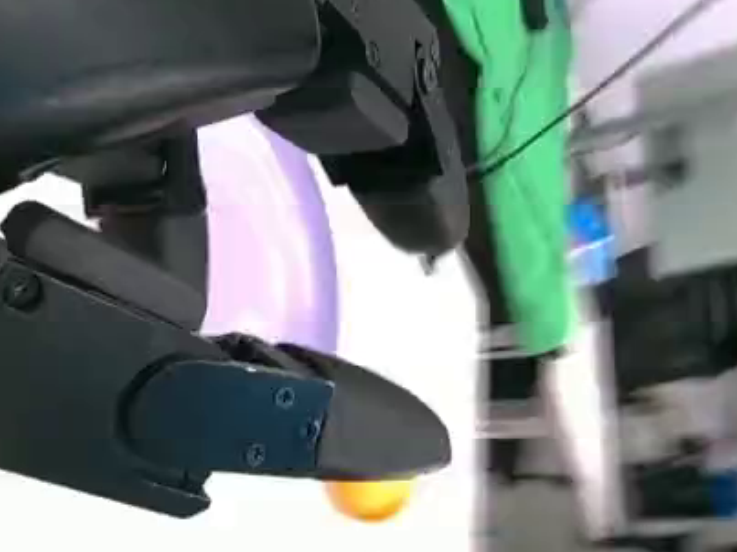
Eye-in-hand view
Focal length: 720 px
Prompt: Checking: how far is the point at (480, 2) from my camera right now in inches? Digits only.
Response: 24.9

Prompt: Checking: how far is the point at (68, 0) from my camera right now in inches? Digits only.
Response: 2.4

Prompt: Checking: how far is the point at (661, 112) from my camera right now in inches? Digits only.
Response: 45.2

